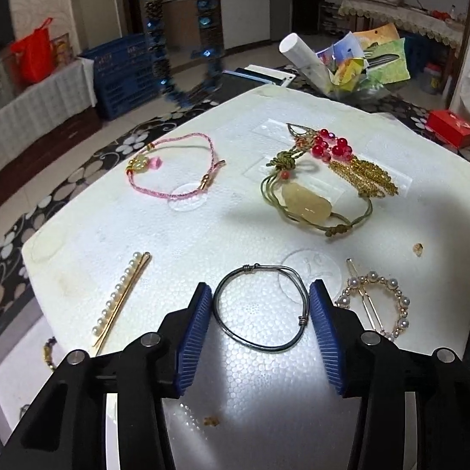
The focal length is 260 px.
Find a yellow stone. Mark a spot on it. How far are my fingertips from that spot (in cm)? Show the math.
Where the fingertips would meet: pixel (262, 294), depth: about 13.1 cm
Yellow stone: pixel (301, 202), depth: about 16.1 cm
Ahead = object depth - fingertip depth = 16.1 - 13.1 = 3.0 cm
Right of the fingertips: about 2.4 cm
Down from the fingertips: about -4.9 cm
Straight-line distance = sqrt(ahead^2 + right^2 + down^2) = sqrt(3.0^2 + 2.4^2 + (-4.9)^2) = 6.2 cm
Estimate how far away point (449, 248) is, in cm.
14.2
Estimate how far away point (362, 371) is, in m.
0.066
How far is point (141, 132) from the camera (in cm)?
42.5
